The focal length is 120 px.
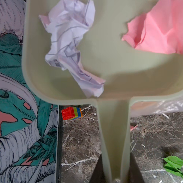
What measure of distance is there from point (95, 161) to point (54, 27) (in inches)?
15.98

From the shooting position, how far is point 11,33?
1.402ft

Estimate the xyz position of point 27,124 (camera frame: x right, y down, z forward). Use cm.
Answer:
(-19.5, 9.7, 44.2)

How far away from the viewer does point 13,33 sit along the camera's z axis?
16.99 inches

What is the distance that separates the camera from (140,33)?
0.323 ft

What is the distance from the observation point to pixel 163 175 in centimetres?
31.9

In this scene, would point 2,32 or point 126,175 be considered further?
point 2,32

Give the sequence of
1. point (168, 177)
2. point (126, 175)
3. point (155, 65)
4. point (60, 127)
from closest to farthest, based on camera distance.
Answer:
point (126, 175) < point (155, 65) < point (168, 177) < point (60, 127)

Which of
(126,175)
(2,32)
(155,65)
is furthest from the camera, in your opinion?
(2,32)

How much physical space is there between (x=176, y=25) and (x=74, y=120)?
434 millimetres

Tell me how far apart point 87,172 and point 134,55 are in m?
0.43

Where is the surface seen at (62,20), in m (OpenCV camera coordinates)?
(-0.023, -0.055, 0.109)

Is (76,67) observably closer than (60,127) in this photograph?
Yes

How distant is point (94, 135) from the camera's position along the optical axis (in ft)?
1.42

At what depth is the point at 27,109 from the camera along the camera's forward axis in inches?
17.60

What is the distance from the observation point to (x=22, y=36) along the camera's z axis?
0.46 metres

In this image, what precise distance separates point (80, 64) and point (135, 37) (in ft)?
0.17

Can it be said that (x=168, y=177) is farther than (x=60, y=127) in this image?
No

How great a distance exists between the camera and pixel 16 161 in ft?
1.32

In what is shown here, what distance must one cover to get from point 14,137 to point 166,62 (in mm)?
439

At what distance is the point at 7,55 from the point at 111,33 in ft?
1.30

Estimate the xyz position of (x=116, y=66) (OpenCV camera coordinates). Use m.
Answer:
(0.022, -0.020, 0.103)

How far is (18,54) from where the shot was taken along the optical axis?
0.44 m
